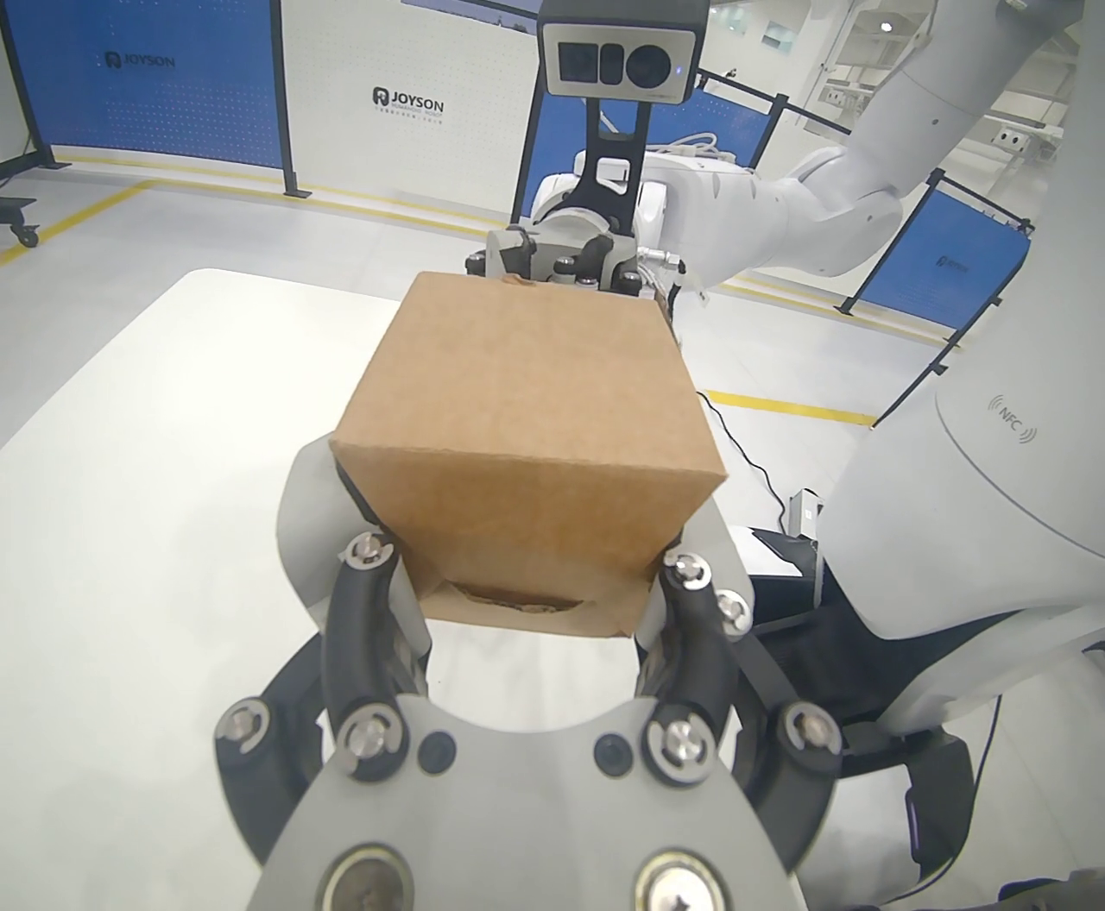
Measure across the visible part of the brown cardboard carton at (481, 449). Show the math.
Real size ≈ 7.6 cm
Opposite edges: (336, 431), (721, 480)
Size in pixels = √((721 − 336)² + (480 − 431)²) = 388 px
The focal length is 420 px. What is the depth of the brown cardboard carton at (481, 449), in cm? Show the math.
Distance from the camera = focal length × real size ÷ size in pixels = 420 × 7.6 ÷ 388 = 8.2 cm
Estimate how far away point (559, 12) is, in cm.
14.9
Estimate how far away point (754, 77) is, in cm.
299.9
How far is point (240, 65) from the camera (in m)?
2.032
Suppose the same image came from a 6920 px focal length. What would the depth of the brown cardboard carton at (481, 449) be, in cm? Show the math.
Distance from the camera = focal length × real size ÷ size in pixels = 6920 × 7.6 ÷ 388 = 135.5 cm
